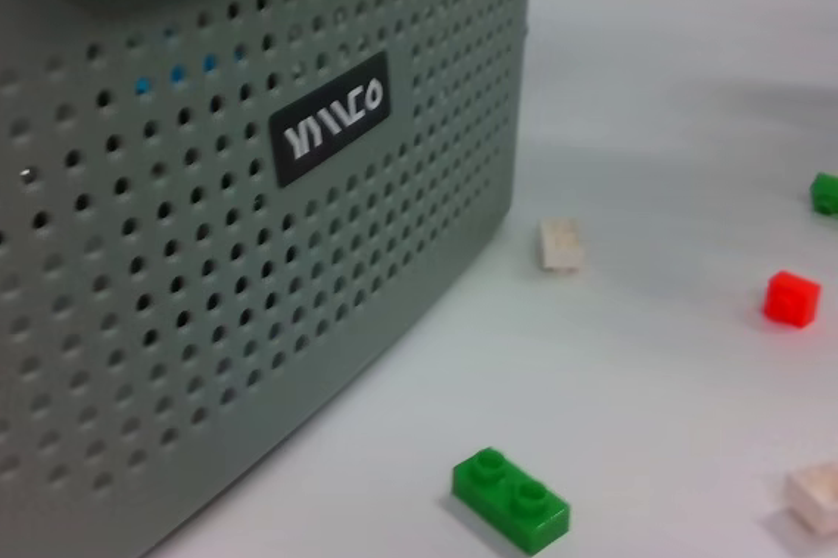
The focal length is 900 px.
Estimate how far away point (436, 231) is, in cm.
33.2
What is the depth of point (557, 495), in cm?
26.7
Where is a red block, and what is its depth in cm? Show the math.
Position in the image: (790, 296)
Edge pixels: (785, 323), (798, 278)
Size in pixels = sqrt((798 - 785)**2 + (323 - 278)**2) = 47 px
Real size ~ 1.8 cm
Distance from the camera = focal length * real size / size in pixels = 900 * 1.8 / 47 = 34.5 cm
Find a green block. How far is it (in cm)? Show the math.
Position in the image: (522, 510)
Edge pixels: (462, 463), (559, 538)
Size in pixels = sqrt((559 - 462)**2 + (538 - 463)**2) = 123 px
Real size ~ 3.3 cm
Distance from the camera = focal length * real size / size in pixels = 900 * 3.3 / 123 = 24.1 cm
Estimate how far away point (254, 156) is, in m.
0.232
